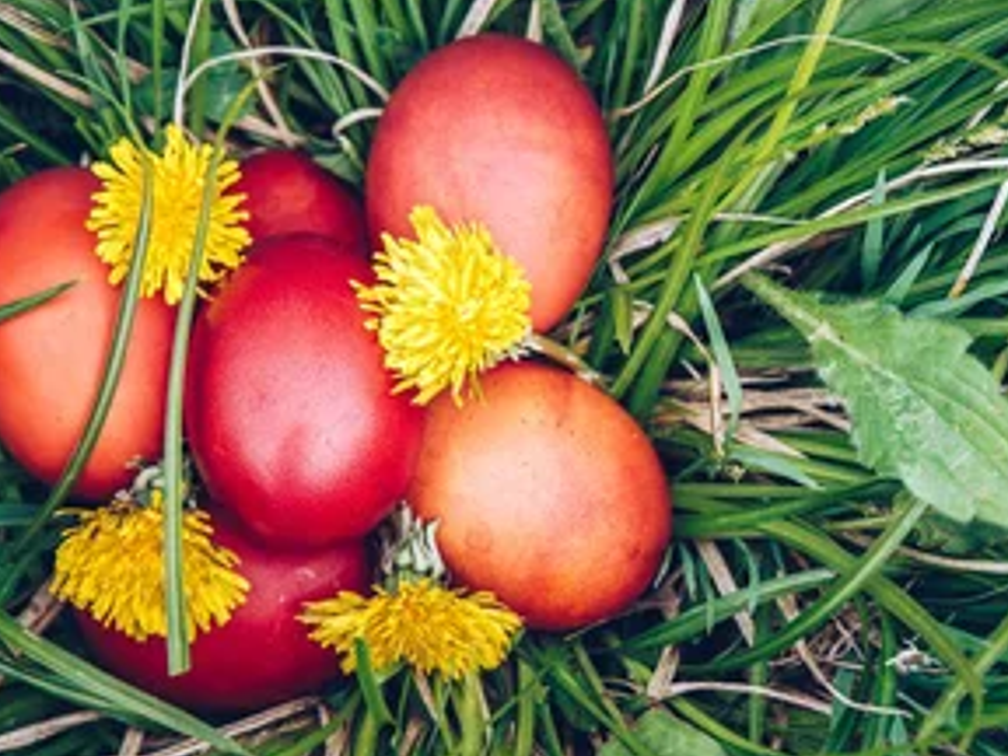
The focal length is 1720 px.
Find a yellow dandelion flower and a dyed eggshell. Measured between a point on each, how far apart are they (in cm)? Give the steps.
Yellow dandelion flower: at (418, 628), depth ≈ 29.7 cm
Dyed eggshell: at (57, 337), depth ≈ 29.5 cm
Difference in the image plane ≈ 7.9 cm
Depth difference = 29.7 - 29.5 = 0.2 cm
Distance = √(difference in the image plane² + depth difference²) = √(7.9² + 0.2²) = 7.9 cm
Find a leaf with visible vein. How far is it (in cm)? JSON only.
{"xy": [925, 411], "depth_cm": 30.7}
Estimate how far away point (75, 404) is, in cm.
29.7
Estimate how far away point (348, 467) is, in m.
0.290
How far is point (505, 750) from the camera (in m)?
0.325
